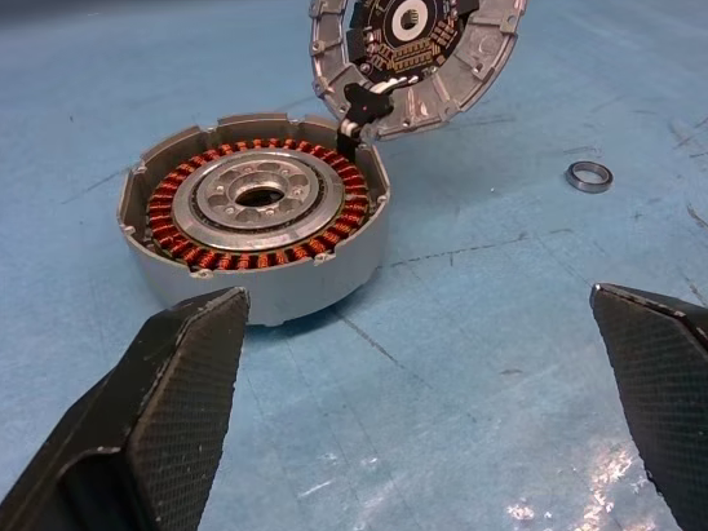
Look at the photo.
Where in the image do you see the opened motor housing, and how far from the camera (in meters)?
(255, 224), 0.173 meters
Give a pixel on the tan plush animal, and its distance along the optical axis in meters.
I can't spot any tan plush animal.
